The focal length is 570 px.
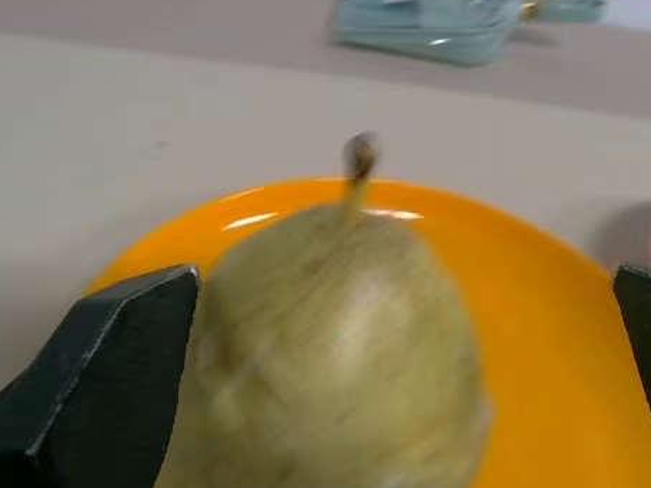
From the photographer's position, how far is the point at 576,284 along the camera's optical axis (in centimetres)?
21.0

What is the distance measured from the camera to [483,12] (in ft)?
1.392

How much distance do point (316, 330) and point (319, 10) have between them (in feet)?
1.255

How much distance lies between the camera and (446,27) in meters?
0.396

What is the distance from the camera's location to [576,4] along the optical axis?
415 millimetres

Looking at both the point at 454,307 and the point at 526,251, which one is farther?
the point at 526,251

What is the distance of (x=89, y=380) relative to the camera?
0.213ft

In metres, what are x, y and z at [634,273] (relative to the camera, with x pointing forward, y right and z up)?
(0.092, 0.052, -0.005)

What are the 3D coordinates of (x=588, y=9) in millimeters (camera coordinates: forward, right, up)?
(409, 198, 177)

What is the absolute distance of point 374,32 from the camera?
1.262 ft

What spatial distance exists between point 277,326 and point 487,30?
36.8 cm

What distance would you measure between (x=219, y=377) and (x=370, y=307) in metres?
0.028

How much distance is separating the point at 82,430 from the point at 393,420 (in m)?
0.050

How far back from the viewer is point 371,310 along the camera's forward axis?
0.317 feet

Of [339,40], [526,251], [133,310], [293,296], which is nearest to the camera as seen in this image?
[133,310]

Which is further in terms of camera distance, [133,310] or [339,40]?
[339,40]

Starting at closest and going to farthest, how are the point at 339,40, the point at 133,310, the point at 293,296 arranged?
the point at 133,310 < the point at 293,296 < the point at 339,40

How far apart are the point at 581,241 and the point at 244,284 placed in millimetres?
202

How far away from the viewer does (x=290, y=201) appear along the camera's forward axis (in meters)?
0.211

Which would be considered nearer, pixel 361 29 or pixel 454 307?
pixel 454 307

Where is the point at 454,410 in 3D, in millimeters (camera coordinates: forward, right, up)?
(104, 24, -31)

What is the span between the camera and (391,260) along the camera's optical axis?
0.103 meters

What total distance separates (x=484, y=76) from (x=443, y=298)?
1.053 ft
